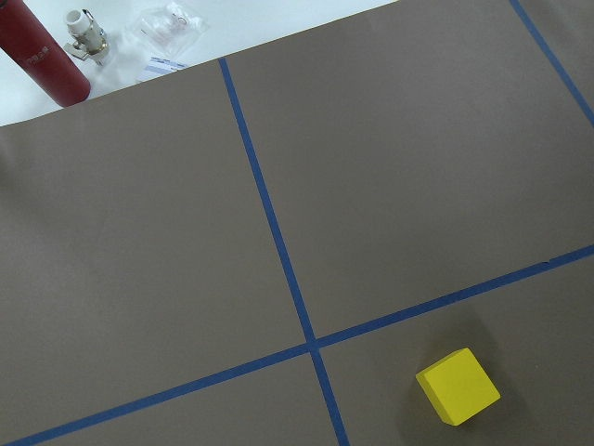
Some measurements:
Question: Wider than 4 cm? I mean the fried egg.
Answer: I can't tell, because I don't see any fried egg.

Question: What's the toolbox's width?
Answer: I can't find the toolbox in this picture.

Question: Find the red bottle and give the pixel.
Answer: (41, 59)

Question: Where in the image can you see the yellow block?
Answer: (458, 385)

